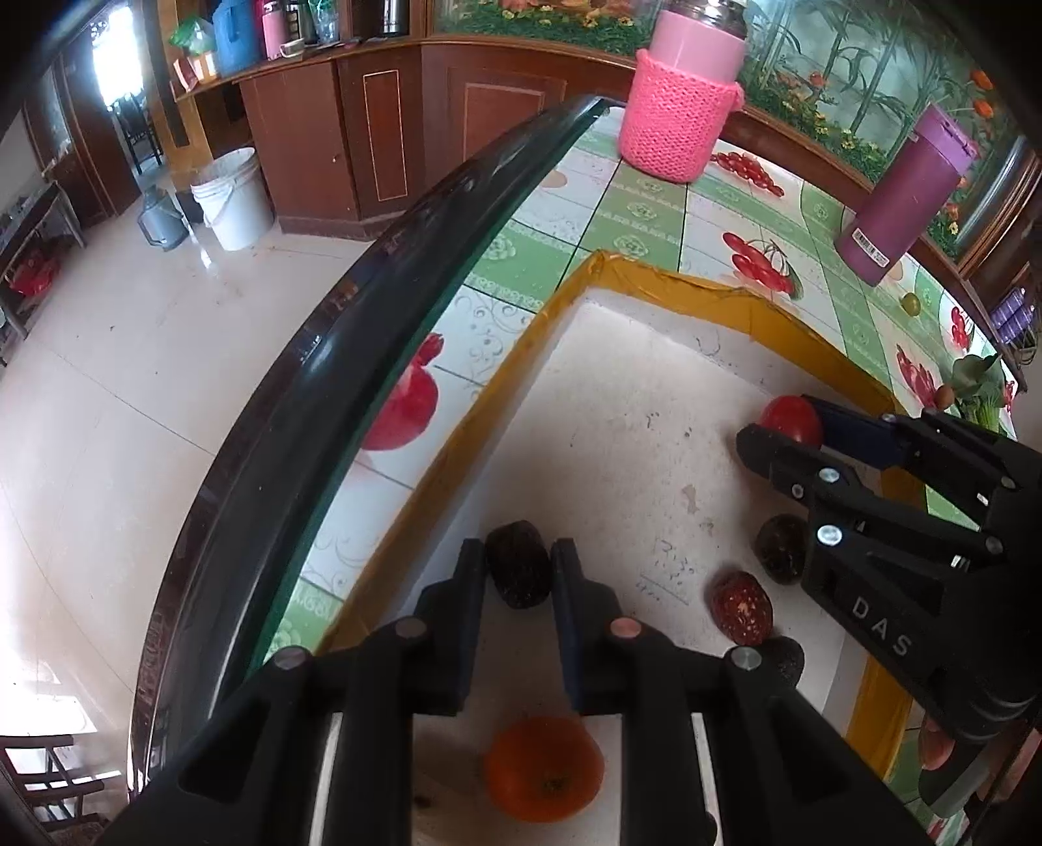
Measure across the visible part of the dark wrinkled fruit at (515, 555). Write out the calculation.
Physical span ≈ 2.7 cm
Edge pixels: (505, 524), (533, 607)
Span in the image = √((533 − 505)² + (607 − 524)²) = 88 px
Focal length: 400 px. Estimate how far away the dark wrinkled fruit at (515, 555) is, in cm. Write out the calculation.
Depth = focal length × physical span ÷ span in the image = 400 × 2.7 ÷ 88 = 12.3 cm
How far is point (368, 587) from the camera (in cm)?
9.0
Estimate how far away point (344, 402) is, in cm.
13.6
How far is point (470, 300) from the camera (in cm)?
17.0
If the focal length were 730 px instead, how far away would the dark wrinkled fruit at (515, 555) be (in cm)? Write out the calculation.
Depth = focal length × physical span ÷ span in the image = 730 × 2.7 ÷ 88 = 22.4 cm
